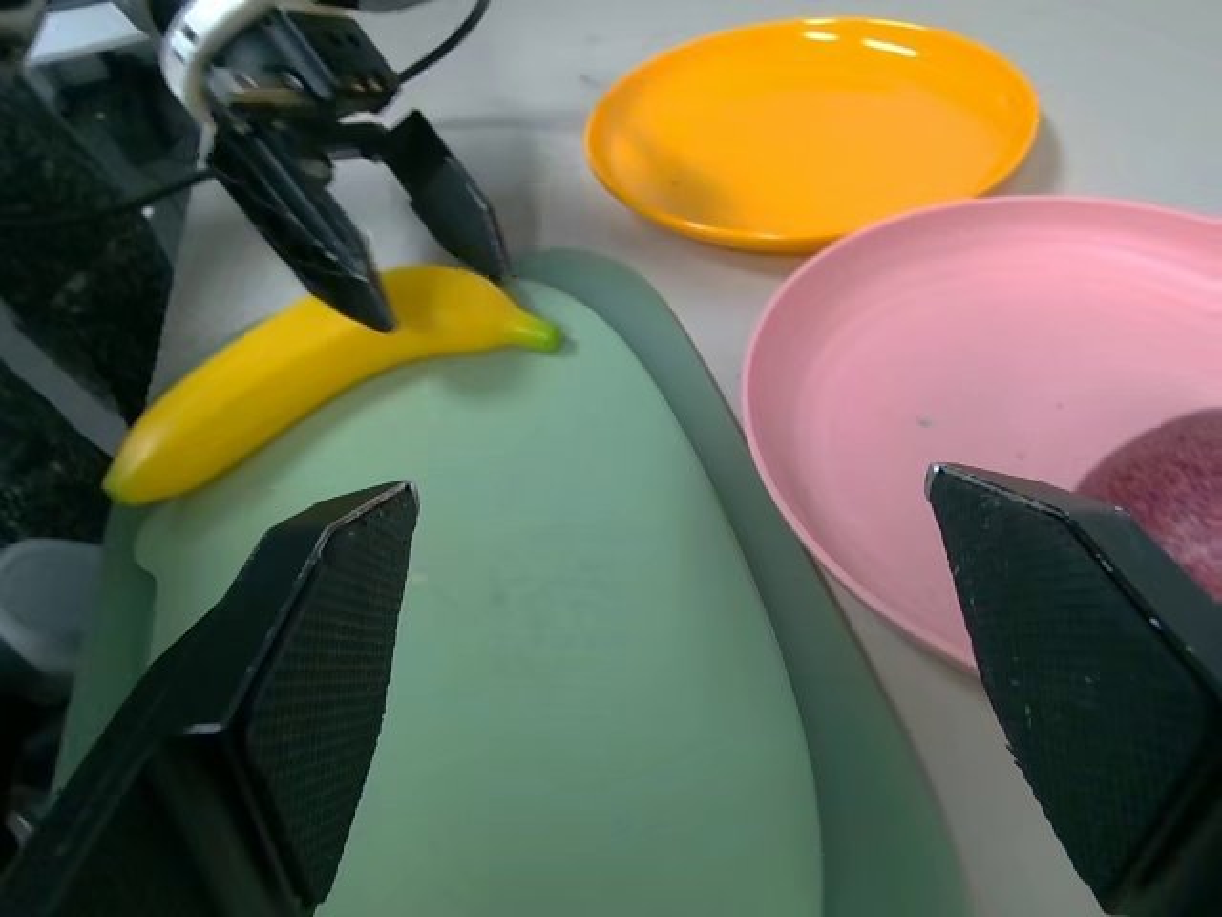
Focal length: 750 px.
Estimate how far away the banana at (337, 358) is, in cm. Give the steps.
Real size ≈ 13.8 cm
Edges: (125, 441), (506, 294)
Size in the image = sqrt((506 - 125)^2 + (441 - 294)^2) = 408 px
Distance from the camera = focal length * real size / size in the image = 750 * 13.8 / 408 = 25.4 cm
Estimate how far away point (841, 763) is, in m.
0.175
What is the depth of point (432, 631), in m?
0.214
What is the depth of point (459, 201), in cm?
30.4
